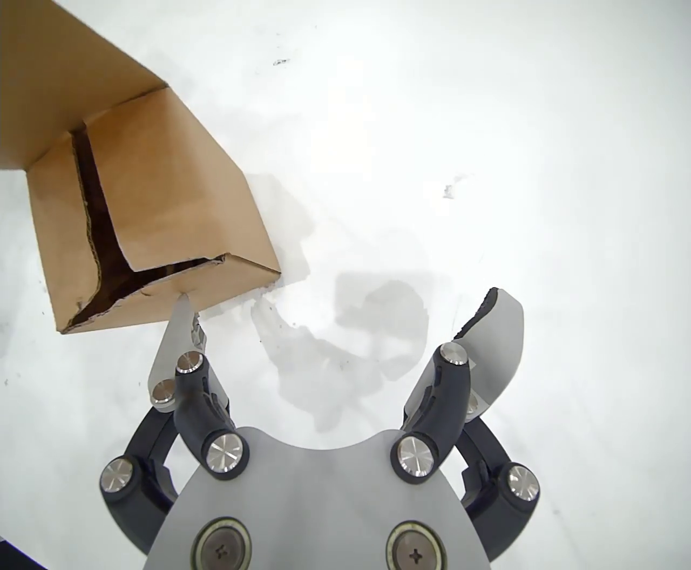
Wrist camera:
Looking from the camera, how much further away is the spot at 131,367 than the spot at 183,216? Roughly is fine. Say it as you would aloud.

Eight centimetres.

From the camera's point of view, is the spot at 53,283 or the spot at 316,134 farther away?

The spot at 316,134.

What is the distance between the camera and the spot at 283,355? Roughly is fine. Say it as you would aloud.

Seventeen centimetres.

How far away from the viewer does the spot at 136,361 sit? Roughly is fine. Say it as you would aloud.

Eighteen centimetres.

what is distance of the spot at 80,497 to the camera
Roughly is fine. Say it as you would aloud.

Eighteen centimetres.

